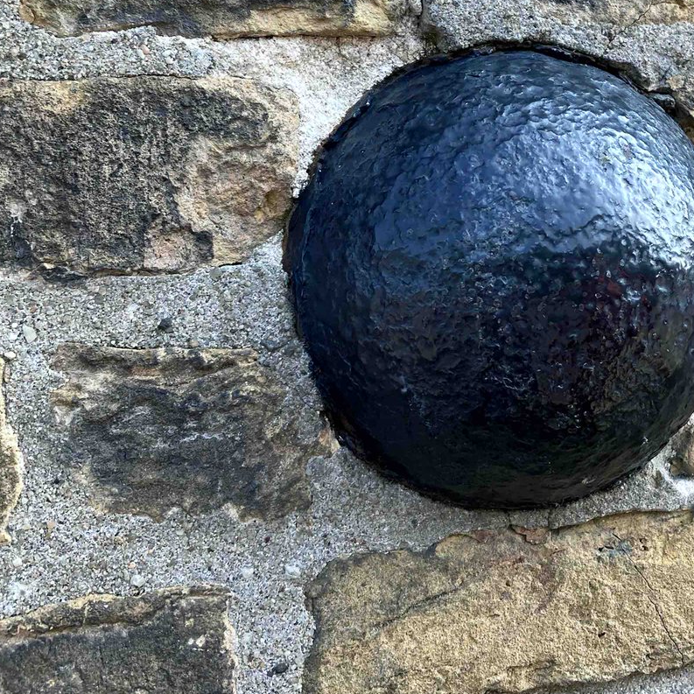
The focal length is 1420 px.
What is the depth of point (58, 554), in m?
0.610
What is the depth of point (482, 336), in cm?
59.1
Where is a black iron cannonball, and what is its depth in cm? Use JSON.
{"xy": [509, 277], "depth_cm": 58.9}
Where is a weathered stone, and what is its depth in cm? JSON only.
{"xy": [592, 602], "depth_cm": 69.2}
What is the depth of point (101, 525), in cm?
61.6
